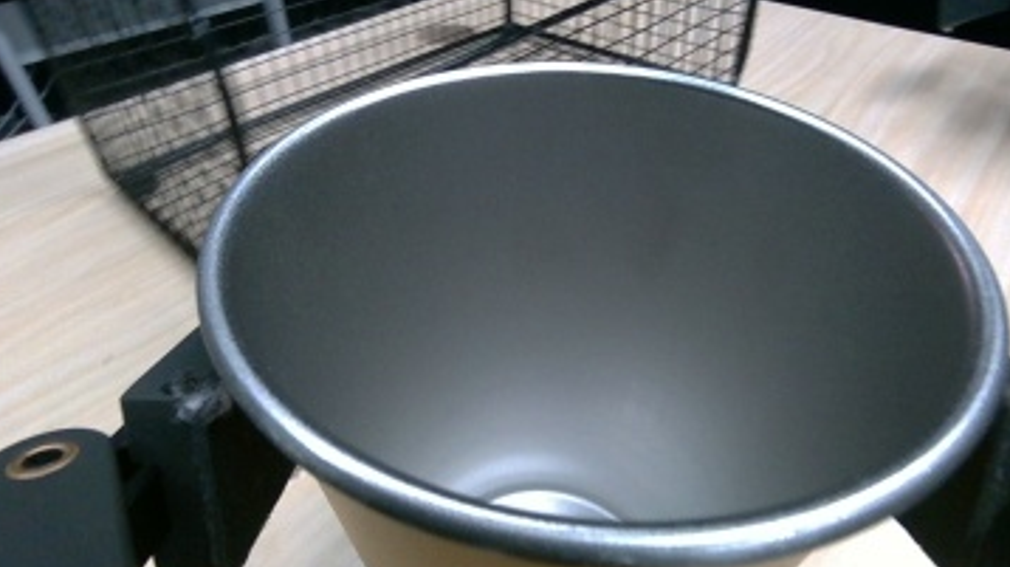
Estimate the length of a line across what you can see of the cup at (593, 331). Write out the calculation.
Actual span ≈ 7.1 cm
Edge pixels: (204, 331), (1005, 331)
Span in pixels = 1005 - 204 = 801 px
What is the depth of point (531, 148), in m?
0.10
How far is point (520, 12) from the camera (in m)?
0.56
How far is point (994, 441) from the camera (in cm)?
6.4
